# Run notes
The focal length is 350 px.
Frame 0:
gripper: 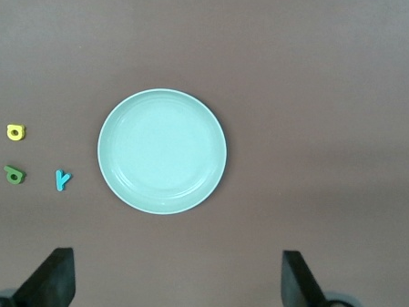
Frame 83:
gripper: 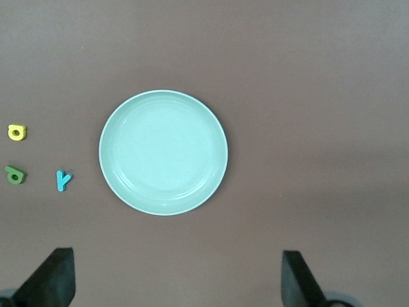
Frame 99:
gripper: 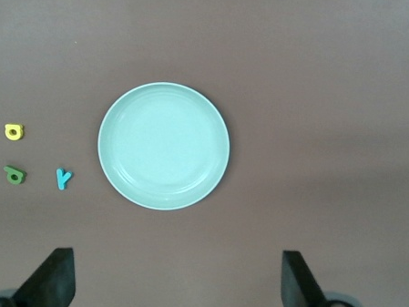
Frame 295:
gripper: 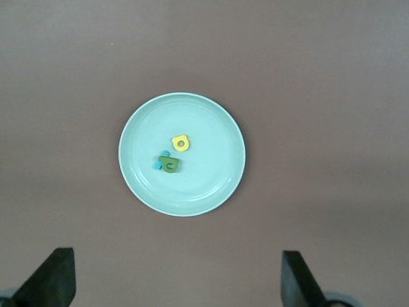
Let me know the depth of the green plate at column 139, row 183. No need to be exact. 58 cm
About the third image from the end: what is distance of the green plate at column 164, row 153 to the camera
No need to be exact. 57 cm
